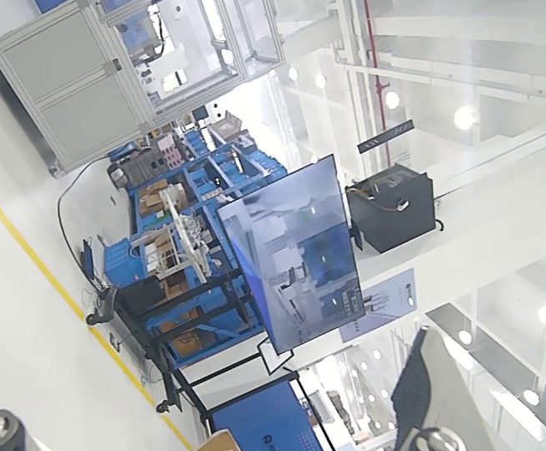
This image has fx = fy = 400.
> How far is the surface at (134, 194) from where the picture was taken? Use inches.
200.8 in
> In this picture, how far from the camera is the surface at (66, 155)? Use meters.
2.824 m
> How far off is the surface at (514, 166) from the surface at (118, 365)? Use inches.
133.4 in
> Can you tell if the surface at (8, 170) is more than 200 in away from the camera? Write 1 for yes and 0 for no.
0
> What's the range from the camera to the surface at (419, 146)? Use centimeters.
584.0 cm
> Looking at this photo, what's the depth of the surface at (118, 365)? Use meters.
2.544 m
